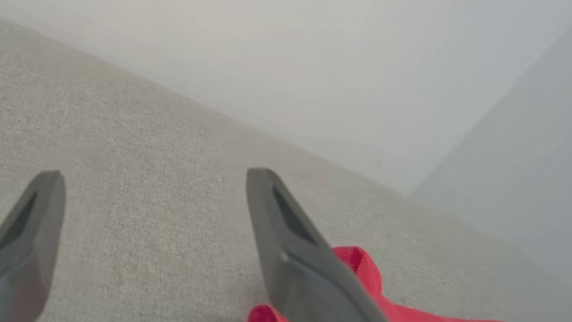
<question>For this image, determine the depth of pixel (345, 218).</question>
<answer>About 39.0cm.</answer>
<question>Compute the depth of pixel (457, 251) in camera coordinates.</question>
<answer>Roughly 45.4cm.</answer>
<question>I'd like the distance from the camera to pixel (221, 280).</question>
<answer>27.2cm.</answer>
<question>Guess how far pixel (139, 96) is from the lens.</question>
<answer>Its depth is about 36.3cm.</answer>
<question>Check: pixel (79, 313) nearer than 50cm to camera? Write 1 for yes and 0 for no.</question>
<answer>1</answer>
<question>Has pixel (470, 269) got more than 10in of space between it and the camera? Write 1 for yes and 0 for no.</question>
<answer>1</answer>
